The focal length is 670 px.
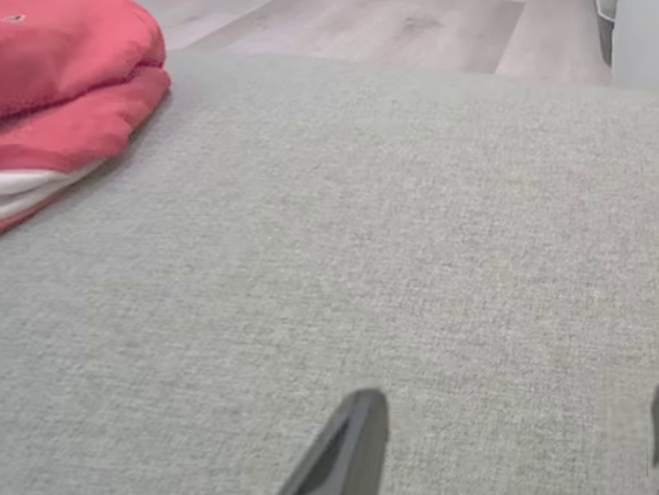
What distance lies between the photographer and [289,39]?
185.1 centimetres

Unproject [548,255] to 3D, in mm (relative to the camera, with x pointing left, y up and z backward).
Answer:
(-76, -2, -229)

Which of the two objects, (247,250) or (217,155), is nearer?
(247,250)

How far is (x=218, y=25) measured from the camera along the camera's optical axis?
194.8cm

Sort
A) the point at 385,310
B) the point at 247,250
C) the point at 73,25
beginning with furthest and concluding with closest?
1. the point at 73,25
2. the point at 247,250
3. the point at 385,310

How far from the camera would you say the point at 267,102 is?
0.38 meters

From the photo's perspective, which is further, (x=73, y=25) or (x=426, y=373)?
(x=73, y=25)

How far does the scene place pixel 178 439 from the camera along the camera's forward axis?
18.3cm

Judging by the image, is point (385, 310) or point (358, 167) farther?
point (358, 167)

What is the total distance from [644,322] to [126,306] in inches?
6.37

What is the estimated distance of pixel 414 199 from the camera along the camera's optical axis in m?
0.27

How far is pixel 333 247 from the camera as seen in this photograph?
0.25 metres

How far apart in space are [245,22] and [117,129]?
1750mm

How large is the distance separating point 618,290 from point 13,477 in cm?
17.8

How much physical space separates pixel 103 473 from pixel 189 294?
6.8cm

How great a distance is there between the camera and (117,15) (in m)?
0.37

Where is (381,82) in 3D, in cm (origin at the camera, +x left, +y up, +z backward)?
(-3.2, 9.4, -40.9)

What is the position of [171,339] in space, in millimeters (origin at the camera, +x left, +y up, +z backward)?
(45, -28, -214)

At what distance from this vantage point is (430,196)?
0.27 meters

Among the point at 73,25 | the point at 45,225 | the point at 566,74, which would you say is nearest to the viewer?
the point at 45,225

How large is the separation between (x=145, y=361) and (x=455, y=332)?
0.09 m

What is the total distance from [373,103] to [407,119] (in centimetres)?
2.9

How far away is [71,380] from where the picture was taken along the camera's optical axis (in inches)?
8.12
